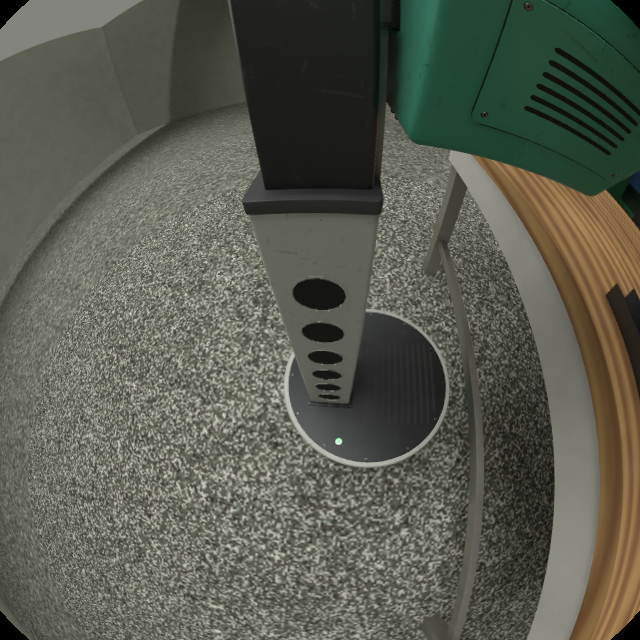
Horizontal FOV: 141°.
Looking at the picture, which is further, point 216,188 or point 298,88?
point 216,188

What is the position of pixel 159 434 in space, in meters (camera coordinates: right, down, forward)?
(-0.774, 0.552, 1.007)

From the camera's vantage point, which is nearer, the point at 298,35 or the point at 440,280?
the point at 298,35

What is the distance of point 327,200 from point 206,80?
7.83 meters

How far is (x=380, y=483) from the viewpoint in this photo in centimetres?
87.5

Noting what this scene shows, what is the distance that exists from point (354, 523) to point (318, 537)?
0.15 meters

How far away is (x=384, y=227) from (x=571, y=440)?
1.60 m

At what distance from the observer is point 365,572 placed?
0.67 metres

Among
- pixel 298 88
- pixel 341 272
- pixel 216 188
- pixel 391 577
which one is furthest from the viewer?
pixel 216 188

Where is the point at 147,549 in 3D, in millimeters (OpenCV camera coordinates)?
(-812, 1080, 686)

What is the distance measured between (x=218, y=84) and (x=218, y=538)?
319.60 inches

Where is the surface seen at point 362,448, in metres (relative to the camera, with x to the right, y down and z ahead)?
(0.130, 0.392, 0.722)

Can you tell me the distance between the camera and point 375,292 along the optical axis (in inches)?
53.48

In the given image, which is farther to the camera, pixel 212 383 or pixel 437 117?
pixel 212 383

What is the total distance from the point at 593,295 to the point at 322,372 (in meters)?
0.58

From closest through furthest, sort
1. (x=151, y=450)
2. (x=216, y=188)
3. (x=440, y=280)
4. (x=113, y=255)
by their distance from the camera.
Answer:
(x=151, y=450) → (x=440, y=280) → (x=113, y=255) → (x=216, y=188)

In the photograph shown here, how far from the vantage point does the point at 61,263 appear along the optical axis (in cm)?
191.2

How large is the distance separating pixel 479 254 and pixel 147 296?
2.23 metres

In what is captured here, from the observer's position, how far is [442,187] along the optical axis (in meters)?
1.93

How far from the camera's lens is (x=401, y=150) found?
2385 mm

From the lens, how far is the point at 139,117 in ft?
15.71

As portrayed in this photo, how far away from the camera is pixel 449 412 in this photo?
1.00 m

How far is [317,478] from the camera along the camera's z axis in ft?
2.97
